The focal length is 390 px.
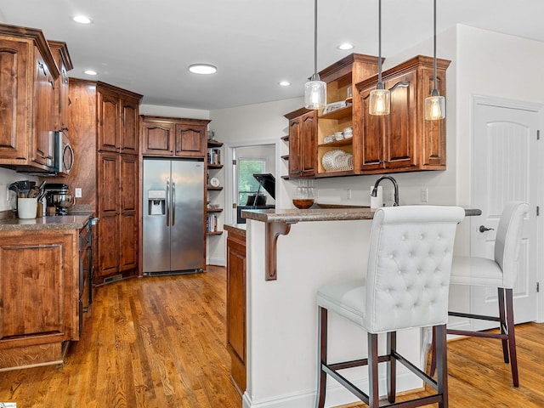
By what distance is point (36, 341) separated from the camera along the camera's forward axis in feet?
8.55

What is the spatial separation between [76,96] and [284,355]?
4211 millimetres

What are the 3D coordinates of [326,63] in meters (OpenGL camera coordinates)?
(0.58, 1.50, -4.15)

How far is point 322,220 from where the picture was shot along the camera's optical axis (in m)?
1.83

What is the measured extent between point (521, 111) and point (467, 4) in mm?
1184

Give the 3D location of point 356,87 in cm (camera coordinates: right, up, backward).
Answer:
(82, 113, -378)

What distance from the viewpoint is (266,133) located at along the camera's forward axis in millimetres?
5965

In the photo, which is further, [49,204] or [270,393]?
[49,204]

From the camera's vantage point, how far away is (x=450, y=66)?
3.19m

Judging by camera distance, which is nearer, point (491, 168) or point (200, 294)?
point (491, 168)

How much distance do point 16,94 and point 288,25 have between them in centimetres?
208

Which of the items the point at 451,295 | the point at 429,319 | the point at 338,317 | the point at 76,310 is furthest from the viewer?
the point at 451,295

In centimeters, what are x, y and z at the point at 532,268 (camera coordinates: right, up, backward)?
(237, -58, -355)

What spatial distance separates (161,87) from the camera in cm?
507

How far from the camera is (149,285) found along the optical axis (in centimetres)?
507

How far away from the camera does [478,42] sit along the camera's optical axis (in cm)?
323

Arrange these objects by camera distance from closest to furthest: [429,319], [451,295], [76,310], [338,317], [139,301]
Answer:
1. [429,319]
2. [338,317]
3. [76,310]
4. [451,295]
5. [139,301]

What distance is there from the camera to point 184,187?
5750 mm

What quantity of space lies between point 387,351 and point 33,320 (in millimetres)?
2262

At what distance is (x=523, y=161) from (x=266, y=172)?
17.5 ft

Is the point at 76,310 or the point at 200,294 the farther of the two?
the point at 200,294

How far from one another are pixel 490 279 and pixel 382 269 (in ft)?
3.91

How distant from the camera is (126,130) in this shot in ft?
17.4
